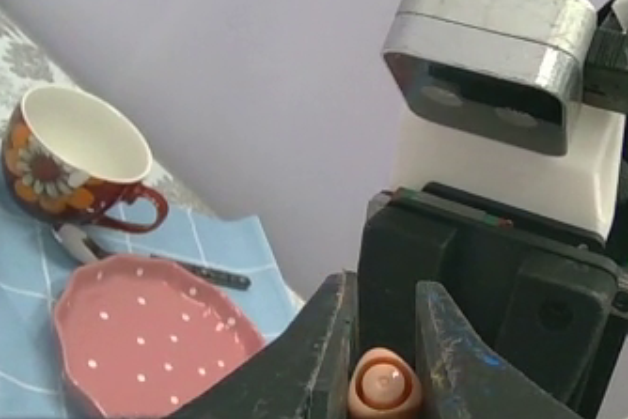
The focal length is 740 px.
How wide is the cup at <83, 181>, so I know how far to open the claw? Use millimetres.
113mm
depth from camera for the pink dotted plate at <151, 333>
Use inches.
23.1in
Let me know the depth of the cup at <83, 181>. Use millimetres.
558mm
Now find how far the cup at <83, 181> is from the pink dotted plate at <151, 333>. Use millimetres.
131mm
